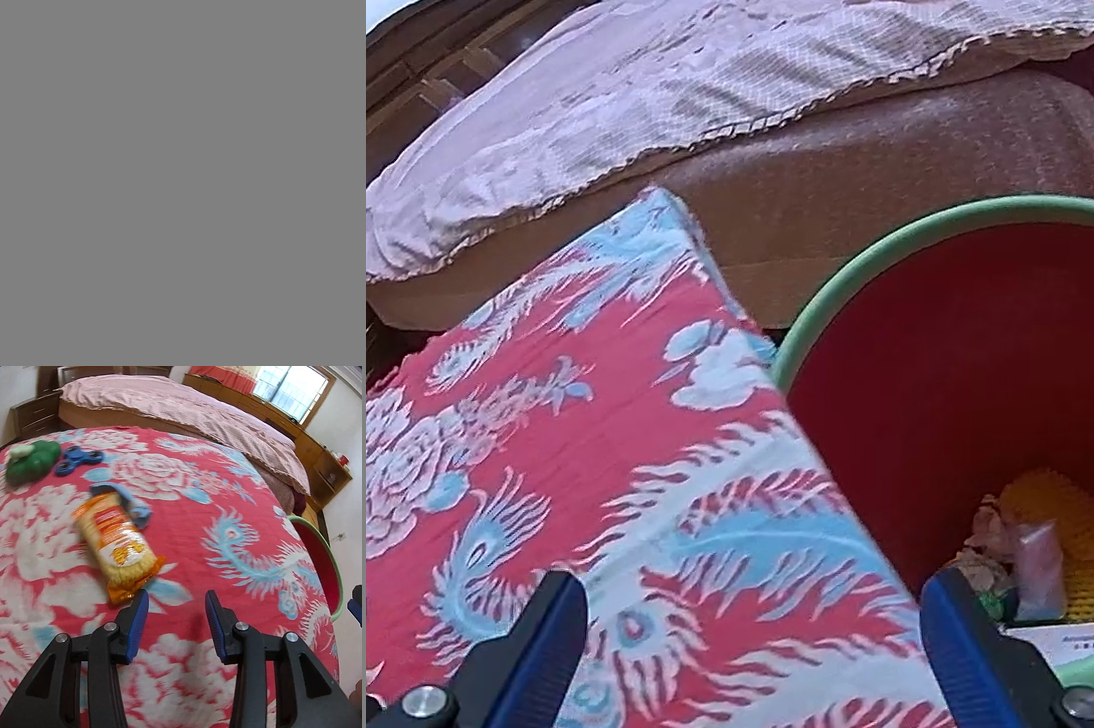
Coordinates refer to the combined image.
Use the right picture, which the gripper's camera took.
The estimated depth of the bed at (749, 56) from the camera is 0.766 metres.
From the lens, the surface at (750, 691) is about 0.159 metres away.
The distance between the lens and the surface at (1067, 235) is 0.271 metres.
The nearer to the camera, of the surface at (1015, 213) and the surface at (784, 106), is the surface at (1015, 213).
